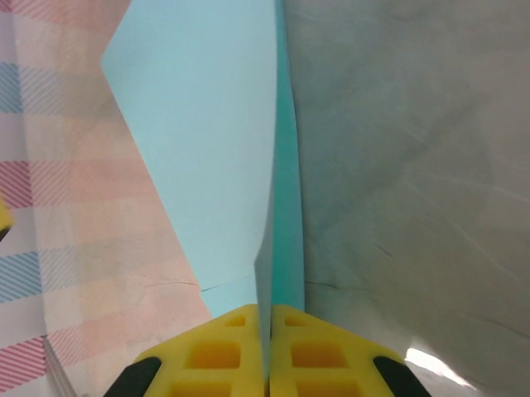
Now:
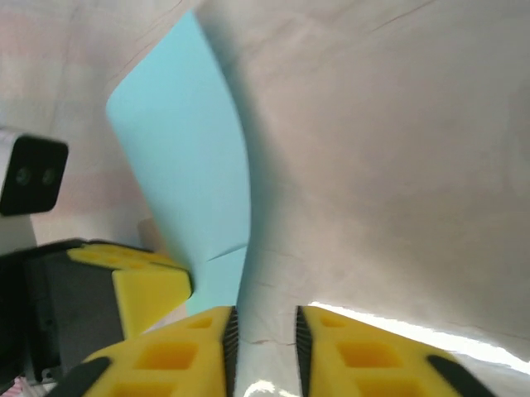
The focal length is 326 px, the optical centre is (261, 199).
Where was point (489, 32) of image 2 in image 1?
out of view
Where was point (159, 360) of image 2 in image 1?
on the gripper
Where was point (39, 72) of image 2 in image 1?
[106, 28]
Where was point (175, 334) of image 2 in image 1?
on the gripper
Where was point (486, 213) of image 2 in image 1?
out of view
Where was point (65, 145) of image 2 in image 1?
moved
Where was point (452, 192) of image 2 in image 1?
out of view
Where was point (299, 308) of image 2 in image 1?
on the gripper
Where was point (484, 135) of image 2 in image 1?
out of view
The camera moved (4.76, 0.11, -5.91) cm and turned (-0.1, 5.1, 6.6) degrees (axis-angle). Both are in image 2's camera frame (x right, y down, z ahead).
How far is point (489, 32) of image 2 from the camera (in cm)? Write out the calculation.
Same point in image 1: out of view, so can't triangulate
Depth by eye ≈ 7.8 cm
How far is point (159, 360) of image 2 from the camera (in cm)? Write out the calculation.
Same point in image 1: it moves with the camera, so can't triangulate
Depth by eye ≈ 7.0 cm
